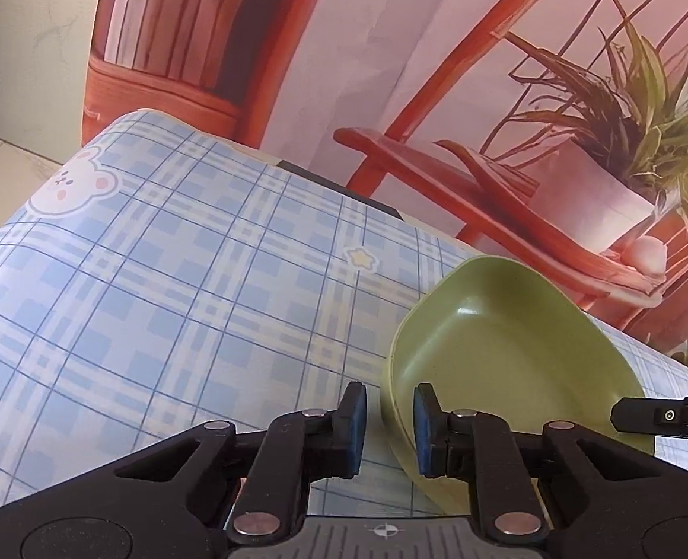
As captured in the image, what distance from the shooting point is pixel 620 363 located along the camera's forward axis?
0.197 metres

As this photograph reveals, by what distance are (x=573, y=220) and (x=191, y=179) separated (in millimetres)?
363

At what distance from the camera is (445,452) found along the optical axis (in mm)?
98

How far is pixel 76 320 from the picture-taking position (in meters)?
0.146

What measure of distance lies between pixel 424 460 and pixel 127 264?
0.464 ft

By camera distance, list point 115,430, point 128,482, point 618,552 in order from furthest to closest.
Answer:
point 115,430, point 128,482, point 618,552

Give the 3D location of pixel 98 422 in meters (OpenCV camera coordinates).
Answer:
(-0.083, 0.047, 0.127)

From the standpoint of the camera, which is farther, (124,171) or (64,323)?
(124,171)

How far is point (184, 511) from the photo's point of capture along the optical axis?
0.198 ft

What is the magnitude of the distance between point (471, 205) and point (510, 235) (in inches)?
2.17

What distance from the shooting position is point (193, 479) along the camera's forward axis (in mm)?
70

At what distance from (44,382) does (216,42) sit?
314 millimetres

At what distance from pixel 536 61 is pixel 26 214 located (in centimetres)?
36.9

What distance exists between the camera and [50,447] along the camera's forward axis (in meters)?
0.113

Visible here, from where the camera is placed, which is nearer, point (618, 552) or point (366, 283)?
point (618, 552)

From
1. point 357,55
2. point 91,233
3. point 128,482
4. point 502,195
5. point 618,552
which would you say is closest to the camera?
point 618,552

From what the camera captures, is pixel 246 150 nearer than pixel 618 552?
No

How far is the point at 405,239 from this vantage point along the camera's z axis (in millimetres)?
265

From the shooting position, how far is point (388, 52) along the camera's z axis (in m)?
0.330

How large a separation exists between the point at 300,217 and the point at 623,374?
0.637 ft

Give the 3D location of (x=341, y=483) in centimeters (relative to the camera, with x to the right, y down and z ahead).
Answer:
(-0.2, 7.4, 14.9)

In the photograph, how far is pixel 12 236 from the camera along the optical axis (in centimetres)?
15.9

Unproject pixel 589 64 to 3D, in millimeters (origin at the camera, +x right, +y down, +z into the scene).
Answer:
(201, -183, 298)
